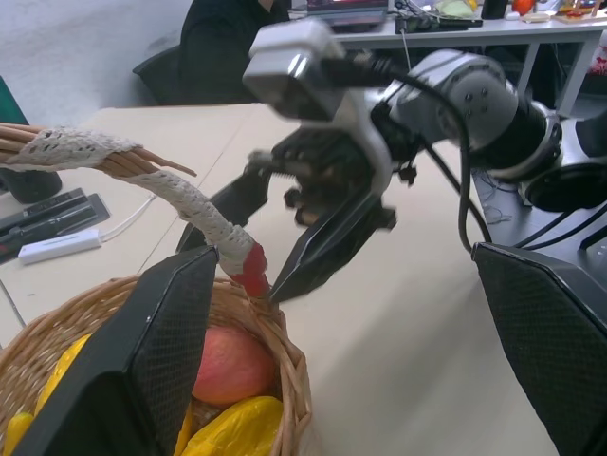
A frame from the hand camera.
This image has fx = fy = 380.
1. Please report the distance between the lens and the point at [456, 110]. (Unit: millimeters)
214 mm from the camera.
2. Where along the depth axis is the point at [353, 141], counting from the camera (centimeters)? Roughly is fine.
Close to 21 cm.
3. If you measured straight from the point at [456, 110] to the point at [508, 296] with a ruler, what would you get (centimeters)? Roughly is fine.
About 16 cm.
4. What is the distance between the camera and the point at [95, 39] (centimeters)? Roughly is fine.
The camera is 84 cm from the point at [95, 39].
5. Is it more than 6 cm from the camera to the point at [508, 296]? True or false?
true
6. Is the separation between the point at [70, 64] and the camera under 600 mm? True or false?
false
